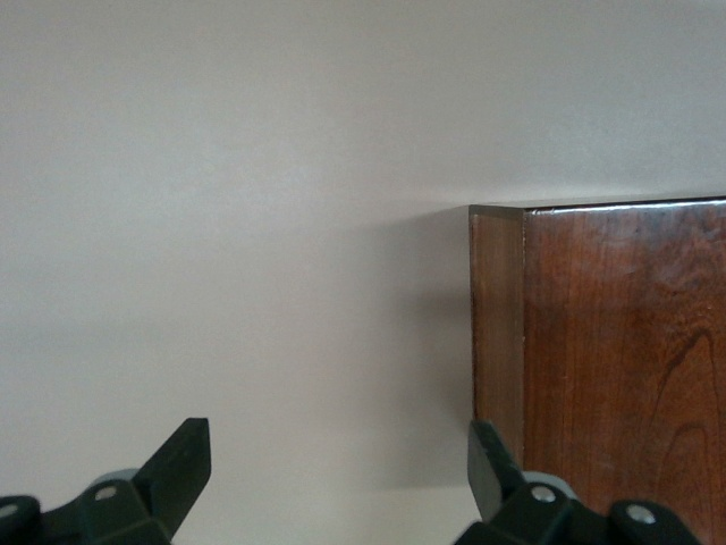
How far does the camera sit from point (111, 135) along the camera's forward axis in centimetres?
56.1

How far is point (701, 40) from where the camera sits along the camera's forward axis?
1.761 ft

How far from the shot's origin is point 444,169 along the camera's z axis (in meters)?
0.565

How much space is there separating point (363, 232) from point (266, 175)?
0.479 feet

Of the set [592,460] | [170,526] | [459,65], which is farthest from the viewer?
[459,65]

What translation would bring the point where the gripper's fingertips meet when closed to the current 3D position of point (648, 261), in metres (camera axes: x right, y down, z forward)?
(0.251, -0.076, 0.208)

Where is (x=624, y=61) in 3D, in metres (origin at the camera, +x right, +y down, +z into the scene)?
(0.320, -0.268, 0.541)

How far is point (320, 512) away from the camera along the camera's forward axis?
652 mm

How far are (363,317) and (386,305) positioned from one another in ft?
0.114

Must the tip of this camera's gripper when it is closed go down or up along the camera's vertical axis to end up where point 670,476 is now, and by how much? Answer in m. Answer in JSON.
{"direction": "down", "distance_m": 0.123}

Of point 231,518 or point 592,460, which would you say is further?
point 231,518

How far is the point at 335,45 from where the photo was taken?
540mm

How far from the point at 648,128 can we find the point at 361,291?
1.386 ft

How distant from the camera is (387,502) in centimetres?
64.9

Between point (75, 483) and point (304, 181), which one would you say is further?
point (75, 483)

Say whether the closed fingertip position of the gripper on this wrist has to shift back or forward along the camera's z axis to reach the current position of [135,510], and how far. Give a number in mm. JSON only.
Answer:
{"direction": "back", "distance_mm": 62}

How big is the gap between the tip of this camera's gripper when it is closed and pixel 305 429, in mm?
496

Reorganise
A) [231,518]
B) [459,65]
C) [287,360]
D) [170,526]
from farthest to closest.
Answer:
[231,518] > [287,360] > [459,65] > [170,526]

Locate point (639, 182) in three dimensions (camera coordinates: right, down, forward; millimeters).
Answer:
(354, -124, 566)

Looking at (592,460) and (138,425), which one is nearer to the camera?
(592,460)

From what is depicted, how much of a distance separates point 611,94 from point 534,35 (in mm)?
123

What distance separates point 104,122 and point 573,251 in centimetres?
57.2

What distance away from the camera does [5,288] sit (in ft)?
1.958

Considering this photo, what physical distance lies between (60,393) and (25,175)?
0.997ft

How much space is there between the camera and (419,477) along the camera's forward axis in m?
0.641

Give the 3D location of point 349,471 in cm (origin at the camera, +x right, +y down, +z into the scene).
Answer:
(-2.4, 28.4, 64.0)

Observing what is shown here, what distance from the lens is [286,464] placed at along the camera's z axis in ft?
2.096
